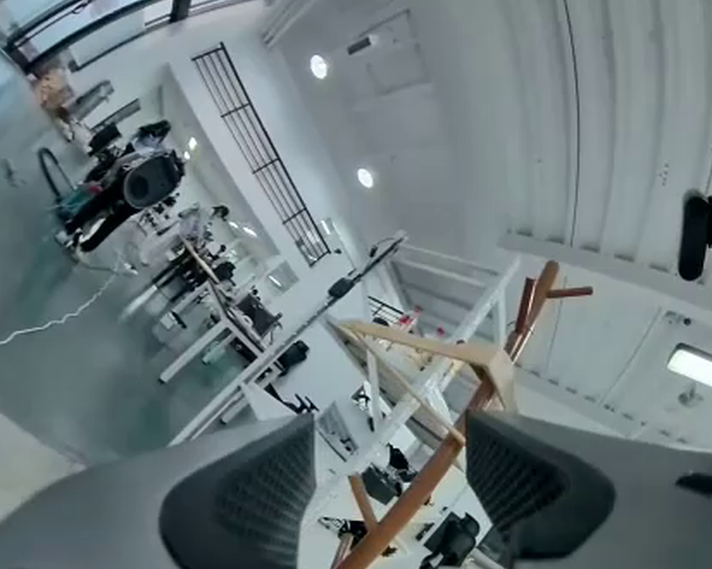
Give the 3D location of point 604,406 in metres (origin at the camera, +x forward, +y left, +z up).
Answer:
(1.964, -2.729, -1.374)

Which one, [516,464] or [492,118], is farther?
[492,118]

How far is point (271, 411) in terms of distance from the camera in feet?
3.001

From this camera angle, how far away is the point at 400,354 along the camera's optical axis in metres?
0.817

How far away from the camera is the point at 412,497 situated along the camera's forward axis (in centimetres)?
28.9

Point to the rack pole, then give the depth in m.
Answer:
(402,511), 0.281 m

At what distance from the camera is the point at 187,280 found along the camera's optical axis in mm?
3880

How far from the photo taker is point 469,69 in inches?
46.97

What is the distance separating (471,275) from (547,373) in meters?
2.598

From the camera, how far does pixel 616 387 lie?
5.646 feet

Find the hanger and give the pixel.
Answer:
[419, 352]

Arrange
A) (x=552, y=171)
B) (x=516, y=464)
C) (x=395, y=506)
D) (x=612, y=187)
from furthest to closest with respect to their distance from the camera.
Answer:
(x=552, y=171)
(x=612, y=187)
(x=395, y=506)
(x=516, y=464)

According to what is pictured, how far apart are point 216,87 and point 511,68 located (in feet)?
18.527

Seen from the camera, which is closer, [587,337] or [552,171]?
[552,171]

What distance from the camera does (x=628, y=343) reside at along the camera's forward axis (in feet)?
4.629

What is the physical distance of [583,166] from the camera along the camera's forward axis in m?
1.066

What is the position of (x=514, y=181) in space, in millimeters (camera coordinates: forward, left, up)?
(1492, -1049, 706)

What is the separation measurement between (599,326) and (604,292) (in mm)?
401

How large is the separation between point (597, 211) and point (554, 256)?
0.407 metres
